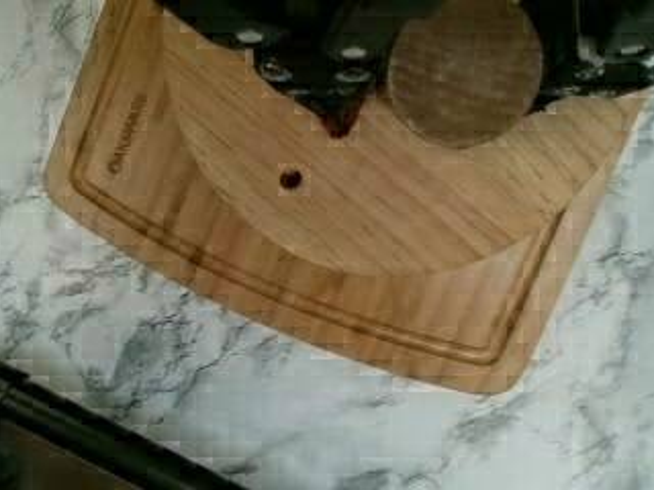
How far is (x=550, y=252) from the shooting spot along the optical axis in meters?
0.338

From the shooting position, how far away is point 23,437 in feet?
1.058

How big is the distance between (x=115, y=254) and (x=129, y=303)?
0.031 meters

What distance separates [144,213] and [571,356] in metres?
0.254

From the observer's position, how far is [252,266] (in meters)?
0.356

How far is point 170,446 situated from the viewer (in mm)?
383

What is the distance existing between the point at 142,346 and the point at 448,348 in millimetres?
183

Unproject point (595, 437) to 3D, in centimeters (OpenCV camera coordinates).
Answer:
(14.9, 10.7, 36.0)

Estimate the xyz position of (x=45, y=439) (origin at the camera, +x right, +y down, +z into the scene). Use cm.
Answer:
(-13.6, 9.5, 30.2)

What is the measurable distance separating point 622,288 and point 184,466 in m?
0.249

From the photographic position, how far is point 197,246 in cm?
35.8

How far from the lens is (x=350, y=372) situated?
37.0cm

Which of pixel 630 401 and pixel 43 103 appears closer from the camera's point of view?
pixel 630 401

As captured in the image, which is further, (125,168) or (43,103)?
(43,103)

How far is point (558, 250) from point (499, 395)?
0.089 meters

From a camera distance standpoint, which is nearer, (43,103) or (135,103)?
(135,103)

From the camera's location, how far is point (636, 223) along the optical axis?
0.353 meters

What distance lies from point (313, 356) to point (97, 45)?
221mm

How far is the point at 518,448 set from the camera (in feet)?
1.194

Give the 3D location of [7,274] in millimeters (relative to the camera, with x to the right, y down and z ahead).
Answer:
(-203, 19, 392)

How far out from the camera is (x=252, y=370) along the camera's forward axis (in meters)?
0.376
